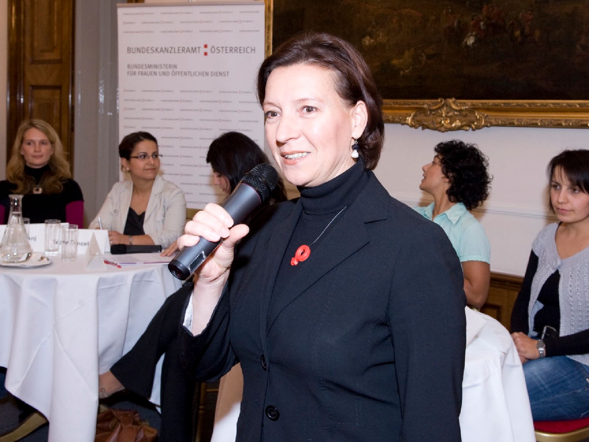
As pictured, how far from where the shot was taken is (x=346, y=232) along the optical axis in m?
1.32

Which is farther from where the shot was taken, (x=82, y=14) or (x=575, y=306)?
(x=82, y=14)

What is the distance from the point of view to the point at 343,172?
1.39 m

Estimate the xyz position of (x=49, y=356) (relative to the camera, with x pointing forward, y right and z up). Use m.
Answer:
(3.06, -1.21, -0.67)

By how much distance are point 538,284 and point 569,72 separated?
1825 mm

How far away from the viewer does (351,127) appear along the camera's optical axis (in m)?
1.38

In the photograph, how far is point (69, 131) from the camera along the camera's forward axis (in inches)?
274

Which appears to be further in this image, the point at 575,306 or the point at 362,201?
the point at 575,306

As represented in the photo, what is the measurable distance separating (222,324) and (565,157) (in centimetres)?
221

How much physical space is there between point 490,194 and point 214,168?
208cm

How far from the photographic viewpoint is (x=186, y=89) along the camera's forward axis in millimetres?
5342

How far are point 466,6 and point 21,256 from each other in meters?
3.41

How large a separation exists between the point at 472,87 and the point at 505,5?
59cm

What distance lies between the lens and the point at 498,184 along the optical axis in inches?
179

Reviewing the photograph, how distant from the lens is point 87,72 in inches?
272

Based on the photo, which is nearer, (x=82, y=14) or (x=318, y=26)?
(x=318, y=26)

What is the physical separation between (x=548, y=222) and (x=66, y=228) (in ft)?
10.4

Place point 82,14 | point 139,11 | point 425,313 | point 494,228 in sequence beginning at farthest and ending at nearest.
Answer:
point 82,14 > point 139,11 > point 494,228 > point 425,313

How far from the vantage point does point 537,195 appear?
438 centimetres

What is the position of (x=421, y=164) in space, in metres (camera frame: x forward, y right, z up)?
(4.86, 1.00, 0.45)

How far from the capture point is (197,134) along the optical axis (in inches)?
210

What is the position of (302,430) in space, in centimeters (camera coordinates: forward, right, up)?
(127, 2, -43)

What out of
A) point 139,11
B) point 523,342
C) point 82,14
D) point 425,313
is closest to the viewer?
point 425,313
